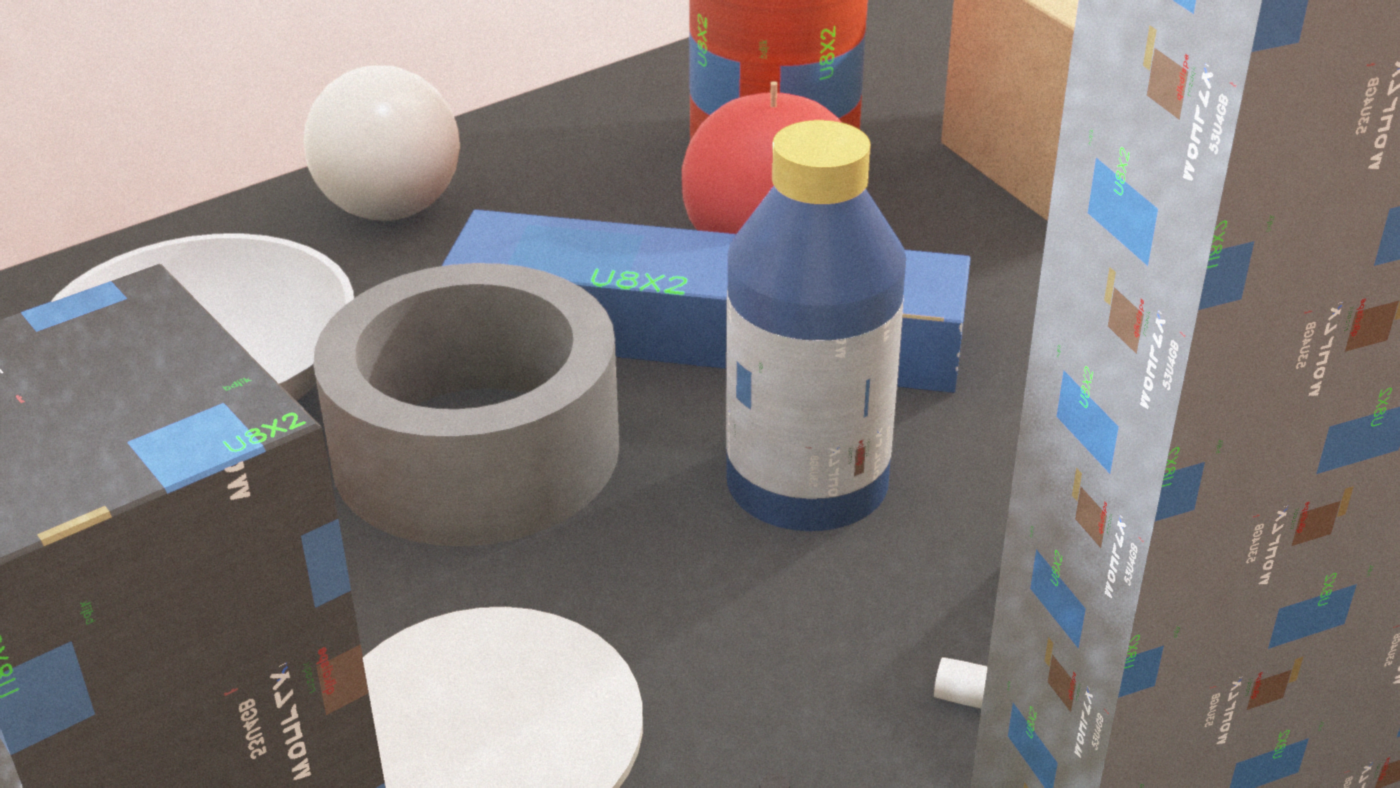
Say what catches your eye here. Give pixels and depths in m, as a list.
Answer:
- ball (381, 143): 0.706 m

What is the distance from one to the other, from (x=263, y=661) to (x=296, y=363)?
34.1cm

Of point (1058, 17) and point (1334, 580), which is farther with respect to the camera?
point (1058, 17)

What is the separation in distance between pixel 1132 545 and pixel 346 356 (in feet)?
1.02

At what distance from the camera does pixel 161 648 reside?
1.023 ft

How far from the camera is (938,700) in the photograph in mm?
521

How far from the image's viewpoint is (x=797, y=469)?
56.8 cm

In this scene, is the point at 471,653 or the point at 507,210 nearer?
the point at 471,653

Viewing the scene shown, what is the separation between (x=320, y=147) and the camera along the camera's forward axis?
28.09 inches

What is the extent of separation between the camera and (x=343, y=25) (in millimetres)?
1050

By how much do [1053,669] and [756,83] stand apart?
385 millimetres

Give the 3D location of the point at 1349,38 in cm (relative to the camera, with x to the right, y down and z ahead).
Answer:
(11.4, -6.2, 29.7)

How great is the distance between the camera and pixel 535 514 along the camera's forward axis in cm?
57.9

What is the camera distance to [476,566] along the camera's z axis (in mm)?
571

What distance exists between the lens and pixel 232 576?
1.031ft

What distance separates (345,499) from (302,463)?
29.0cm

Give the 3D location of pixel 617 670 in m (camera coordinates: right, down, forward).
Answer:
(-0.026, 0.086, 0.526)

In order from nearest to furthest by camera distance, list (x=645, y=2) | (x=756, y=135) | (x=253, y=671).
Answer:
(x=253, y=671)
(x=756, y=135)
(x=645, y=2)
